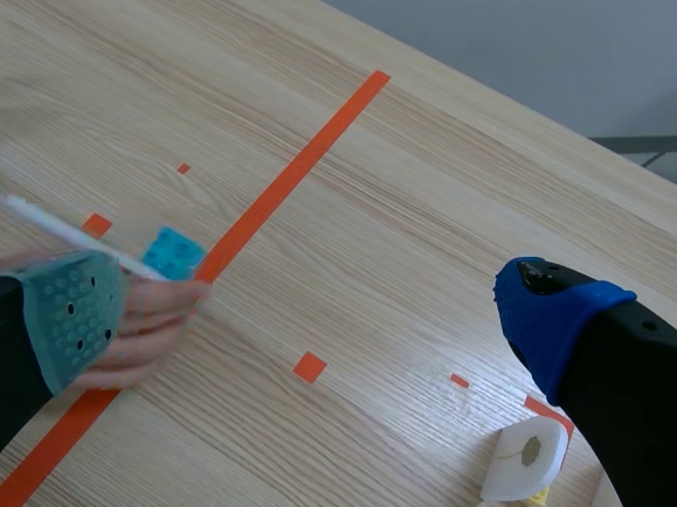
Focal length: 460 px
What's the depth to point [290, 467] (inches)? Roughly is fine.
Looks like 13 inches.
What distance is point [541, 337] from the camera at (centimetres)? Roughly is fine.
9 centimetres or so.
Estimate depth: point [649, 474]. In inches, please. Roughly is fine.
Maybe 3 inches.
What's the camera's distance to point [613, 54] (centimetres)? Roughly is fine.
That's 117 centimetres.
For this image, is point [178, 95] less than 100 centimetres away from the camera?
yes
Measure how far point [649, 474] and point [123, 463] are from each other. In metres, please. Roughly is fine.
They're about 0.33 metres apart.
